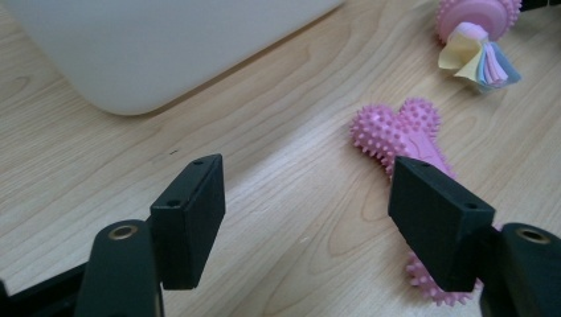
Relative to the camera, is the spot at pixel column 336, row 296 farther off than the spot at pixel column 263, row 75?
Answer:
no
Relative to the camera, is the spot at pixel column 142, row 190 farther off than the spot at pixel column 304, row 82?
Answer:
no
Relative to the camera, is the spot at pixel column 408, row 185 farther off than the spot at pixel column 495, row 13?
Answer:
no
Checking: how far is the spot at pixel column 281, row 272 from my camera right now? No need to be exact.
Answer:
152 mm
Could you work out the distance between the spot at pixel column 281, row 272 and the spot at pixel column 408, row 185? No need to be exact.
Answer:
91 mm
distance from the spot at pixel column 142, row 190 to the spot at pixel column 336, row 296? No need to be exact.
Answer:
124 mm
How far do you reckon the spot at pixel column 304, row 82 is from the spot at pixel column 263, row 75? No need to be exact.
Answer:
32 mm
